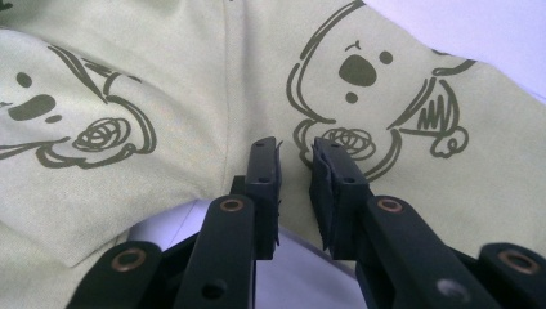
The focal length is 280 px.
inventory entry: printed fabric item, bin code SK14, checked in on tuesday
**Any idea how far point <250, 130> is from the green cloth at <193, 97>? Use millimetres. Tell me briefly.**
approx 28 millimetres

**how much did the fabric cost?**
can't tell from the photo

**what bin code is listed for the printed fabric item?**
the bin code listed is SK14.

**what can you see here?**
there's a pale greenish cloth with cartoon animal drawings on a pale lilac surface, plus two black gripper fingers.

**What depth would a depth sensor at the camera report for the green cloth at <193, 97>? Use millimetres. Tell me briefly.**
It's about 112 millimetres away.

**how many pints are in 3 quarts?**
6 pints

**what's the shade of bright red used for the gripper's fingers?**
they're not red, they're black

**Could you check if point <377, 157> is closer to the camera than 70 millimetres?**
No.

